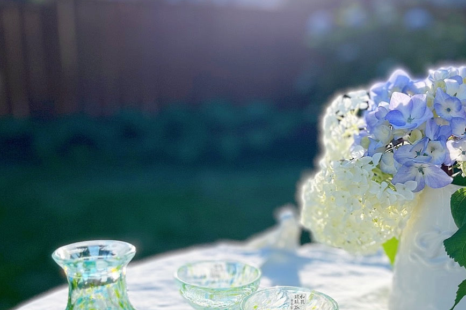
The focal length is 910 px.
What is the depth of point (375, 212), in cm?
64.9
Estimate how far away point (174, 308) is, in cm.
73.0
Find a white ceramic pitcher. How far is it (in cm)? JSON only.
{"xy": [444, 276], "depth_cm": 65.6}
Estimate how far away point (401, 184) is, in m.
0.627
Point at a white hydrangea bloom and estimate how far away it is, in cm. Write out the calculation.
Pixel: (352, 206)
Endpoints: (300, 192), (405, 219)
Size in pixels = √((405 - 300)² + (219 - 192)²) = 108 px
Physical size ≈ 7.8 cm
Distance = focal length · physical size / size in pixels = 910 · 7.8 / 108 = 65.7 cm
